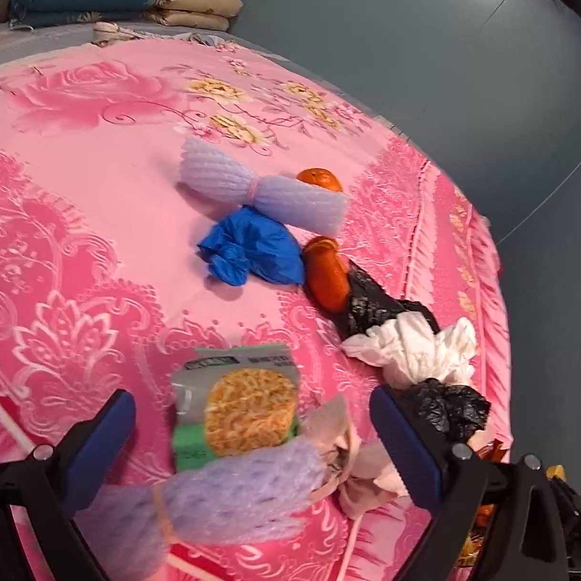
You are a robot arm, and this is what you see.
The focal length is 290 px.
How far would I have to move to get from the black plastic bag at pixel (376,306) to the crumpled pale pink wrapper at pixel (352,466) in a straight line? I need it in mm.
around 126 millimeters
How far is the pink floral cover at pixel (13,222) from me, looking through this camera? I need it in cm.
around 15.6 centimeters
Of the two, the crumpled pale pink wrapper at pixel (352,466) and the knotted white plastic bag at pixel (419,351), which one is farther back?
the knotted white plastic bag
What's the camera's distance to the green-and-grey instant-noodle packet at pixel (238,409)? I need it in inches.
around 4.8 inches
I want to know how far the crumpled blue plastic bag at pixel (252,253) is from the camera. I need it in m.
around 0.210 meters
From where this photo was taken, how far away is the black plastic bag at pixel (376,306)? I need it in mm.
around 219 millimeters
